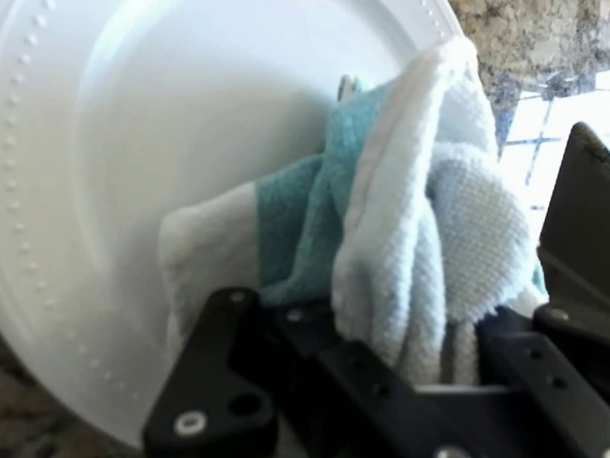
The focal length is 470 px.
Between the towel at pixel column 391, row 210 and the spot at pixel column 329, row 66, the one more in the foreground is the towel at pixel column 391, row 210.
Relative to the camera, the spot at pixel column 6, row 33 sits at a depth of 12 centimeters.
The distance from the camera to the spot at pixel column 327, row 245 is 12 centimeters.
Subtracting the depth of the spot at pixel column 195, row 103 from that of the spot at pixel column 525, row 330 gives -4 centimeters.
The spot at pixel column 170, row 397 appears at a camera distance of 9 centimeters.
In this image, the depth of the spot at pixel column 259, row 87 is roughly 15 centimeters.
